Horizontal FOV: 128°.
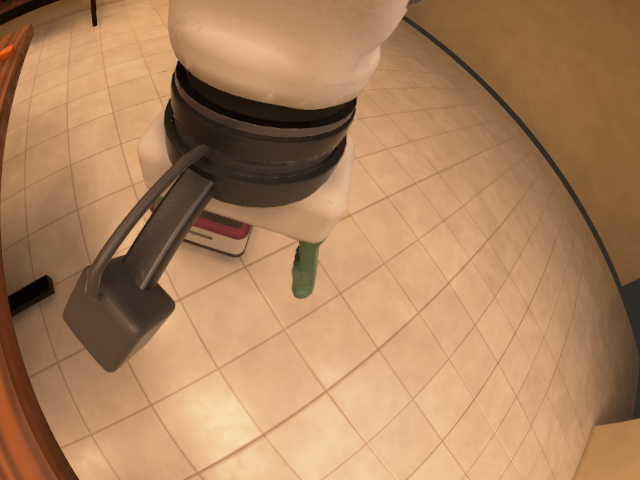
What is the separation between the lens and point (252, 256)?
3.848ft

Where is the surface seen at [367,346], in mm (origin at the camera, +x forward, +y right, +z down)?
(1159, 204, 457)

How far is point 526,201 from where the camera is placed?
2.312 m

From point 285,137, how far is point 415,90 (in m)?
2.942

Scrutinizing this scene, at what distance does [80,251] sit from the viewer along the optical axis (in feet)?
2.966

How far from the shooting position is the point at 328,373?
41.52 inches

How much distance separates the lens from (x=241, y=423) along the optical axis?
862 mm

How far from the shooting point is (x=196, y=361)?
913 mm

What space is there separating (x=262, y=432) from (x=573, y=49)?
219.44 inches

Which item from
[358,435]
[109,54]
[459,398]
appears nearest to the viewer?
[358,435]

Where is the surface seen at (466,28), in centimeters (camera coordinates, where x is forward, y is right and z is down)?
(358.4, 257.0, -371.0)

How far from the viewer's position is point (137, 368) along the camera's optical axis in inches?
32.23

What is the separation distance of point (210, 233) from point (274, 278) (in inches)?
13.57

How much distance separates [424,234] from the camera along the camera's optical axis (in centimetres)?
156.7

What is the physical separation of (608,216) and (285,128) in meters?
5.528

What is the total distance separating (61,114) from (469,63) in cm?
559.4

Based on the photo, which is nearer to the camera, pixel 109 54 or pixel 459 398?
pixel 459 398

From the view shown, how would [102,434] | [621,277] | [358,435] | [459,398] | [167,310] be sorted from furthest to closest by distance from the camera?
1. [621,277]
2. [459,398]
3. [358,435]
4. [102,434]
5. [167,310]

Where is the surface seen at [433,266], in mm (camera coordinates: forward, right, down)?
(1484, 624, 146)

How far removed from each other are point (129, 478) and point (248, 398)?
59.4cm

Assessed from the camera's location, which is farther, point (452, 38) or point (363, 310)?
point (452, 38)

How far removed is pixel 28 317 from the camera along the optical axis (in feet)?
2.282

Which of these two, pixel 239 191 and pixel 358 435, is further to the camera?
pixel 358 435
